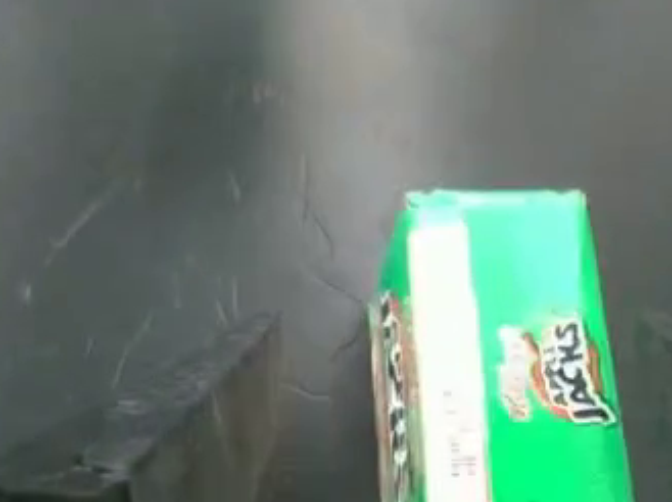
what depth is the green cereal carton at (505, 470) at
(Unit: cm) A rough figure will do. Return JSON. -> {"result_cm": 11}
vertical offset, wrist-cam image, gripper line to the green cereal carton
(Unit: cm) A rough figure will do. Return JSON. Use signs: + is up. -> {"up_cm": -2}
